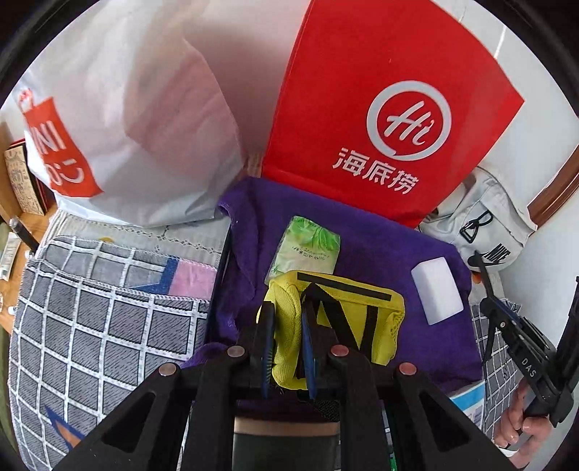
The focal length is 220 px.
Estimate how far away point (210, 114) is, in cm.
14.0
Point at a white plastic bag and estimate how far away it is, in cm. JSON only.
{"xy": [138, 126], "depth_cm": 8.6}
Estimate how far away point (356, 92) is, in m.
0.137
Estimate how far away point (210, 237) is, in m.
0.219
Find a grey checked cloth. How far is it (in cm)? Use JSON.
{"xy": [102, 325], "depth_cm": 14.3}
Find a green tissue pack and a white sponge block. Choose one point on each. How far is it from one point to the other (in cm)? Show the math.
Green tissue pack: pixel (307, 246), depth: about 21.0 cm
White sponge block: pixel (435, 290), depth: about 22.9 cm
Gap across the image: about 17.4 cm
Depth gap = 22.9 - 21.0 = 1.9 cm
Total distance = sqrt(gap across the image^2 + depth gap^2) = sqrt(17.4^2 + 1.9^2) = 17.5 cm
